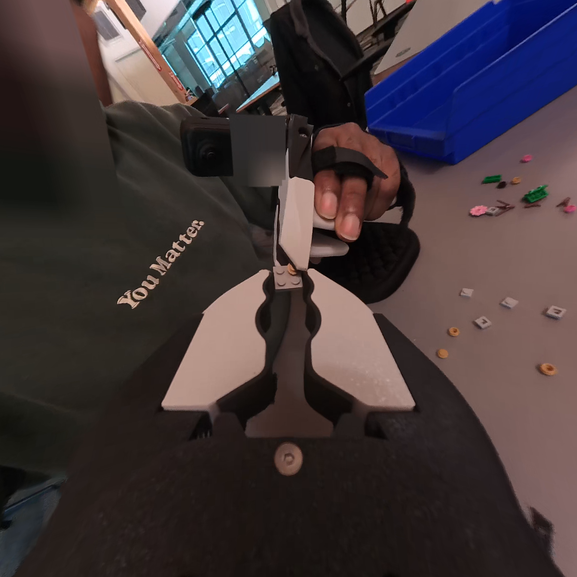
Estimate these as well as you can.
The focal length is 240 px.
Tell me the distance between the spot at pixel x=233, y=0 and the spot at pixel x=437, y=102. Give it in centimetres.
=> 644.1 centimetres.
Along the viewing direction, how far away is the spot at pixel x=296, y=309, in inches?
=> 13.3 inches.
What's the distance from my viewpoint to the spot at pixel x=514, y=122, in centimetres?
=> 33.7 centimetres.
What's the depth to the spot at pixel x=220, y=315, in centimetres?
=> 9.4 centimetres.
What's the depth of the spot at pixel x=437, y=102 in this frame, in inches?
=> 18.5 inches.
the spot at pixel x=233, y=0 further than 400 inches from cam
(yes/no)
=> No.
